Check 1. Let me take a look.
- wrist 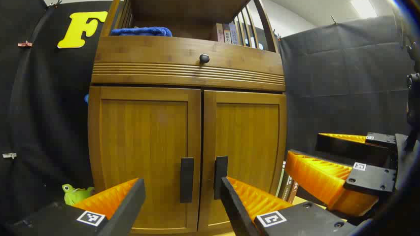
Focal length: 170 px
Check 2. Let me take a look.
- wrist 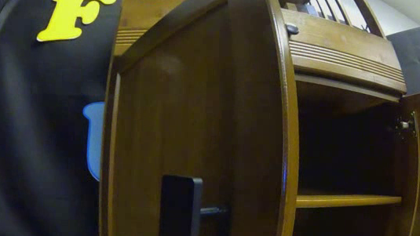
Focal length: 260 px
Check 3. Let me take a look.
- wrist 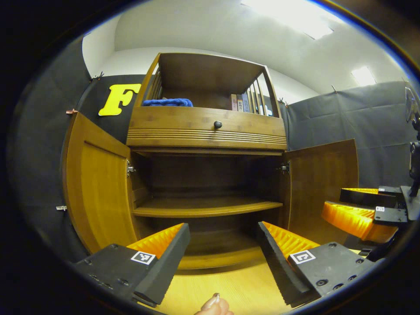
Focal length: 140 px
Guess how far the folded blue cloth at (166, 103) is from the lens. 47.1 cm
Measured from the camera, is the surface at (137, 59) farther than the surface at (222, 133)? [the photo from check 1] no
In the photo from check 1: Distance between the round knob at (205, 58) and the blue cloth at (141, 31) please 22.3 cm
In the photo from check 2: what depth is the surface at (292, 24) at 43.2 cm
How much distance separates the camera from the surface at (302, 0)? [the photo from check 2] 89.5 cm
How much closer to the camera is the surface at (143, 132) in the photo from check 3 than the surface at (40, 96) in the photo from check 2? 34.2 cm
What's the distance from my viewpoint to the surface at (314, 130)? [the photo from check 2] 73.2 cm
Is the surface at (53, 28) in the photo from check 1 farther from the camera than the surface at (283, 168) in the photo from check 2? yes
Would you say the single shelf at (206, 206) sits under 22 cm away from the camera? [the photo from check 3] no
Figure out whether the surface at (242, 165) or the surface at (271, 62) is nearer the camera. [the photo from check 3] the surface at (242, 165)
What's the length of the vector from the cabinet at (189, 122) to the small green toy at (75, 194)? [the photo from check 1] 49.7 cm
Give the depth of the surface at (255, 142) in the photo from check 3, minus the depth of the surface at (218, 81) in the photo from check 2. 28.0 cm
